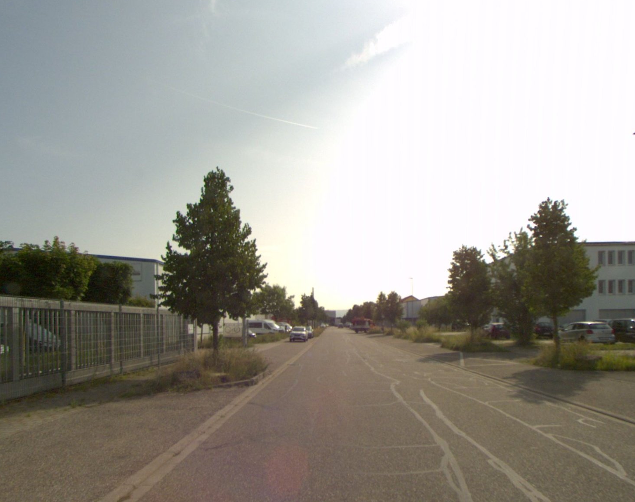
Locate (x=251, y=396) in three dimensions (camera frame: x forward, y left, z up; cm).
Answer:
(899, 156, -346)

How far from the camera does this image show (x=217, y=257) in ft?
38.0

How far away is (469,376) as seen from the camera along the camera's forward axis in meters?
12.2

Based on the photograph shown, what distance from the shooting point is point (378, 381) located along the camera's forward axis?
35.7ft

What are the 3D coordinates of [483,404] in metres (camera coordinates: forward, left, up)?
(7.55, -3.41, -3.11)

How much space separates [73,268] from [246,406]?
6980 millimetres

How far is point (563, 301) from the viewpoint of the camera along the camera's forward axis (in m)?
13.4

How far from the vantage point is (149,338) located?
13561 mm

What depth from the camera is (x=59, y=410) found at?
7346mm

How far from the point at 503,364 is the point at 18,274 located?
51.3ft

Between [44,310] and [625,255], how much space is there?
50.2 m

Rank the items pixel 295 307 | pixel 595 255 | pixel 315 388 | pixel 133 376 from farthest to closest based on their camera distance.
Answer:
pixel 295 307
pixel 595 255
pixel 133 376
pixel 315 388

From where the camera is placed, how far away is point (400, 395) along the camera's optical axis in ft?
28.3

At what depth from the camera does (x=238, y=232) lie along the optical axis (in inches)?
456

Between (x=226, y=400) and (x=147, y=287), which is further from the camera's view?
(x=147, y=287)

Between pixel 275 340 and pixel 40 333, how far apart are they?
29.2m

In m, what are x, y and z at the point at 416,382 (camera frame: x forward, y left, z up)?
(10.61, -2.82, -3.69)

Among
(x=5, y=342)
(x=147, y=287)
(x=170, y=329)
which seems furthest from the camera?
(x=147, y=287)

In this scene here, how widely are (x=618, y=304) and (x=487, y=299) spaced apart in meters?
28.6

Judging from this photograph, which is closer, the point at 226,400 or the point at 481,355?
the point at 226,400

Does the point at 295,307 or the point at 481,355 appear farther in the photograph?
the point at 295,307

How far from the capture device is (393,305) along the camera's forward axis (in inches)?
2136

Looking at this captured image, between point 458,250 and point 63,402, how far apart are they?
20764 mm
